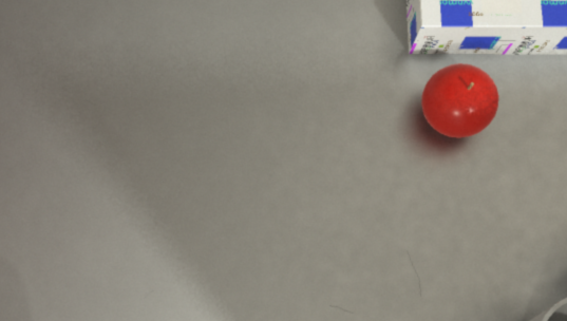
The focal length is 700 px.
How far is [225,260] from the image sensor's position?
1.920 ft

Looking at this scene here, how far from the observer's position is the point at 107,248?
23.08 inches

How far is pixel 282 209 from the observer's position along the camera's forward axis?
597mm

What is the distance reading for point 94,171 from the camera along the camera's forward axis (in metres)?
0.603

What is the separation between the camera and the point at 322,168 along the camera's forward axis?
607 millimetres

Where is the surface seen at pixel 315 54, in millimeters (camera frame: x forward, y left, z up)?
(635, -28, 96)

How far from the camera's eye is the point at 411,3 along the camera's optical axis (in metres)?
0.626

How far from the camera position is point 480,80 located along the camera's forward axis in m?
0.571

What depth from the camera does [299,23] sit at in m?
0.643

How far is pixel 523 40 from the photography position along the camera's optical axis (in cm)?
60.9
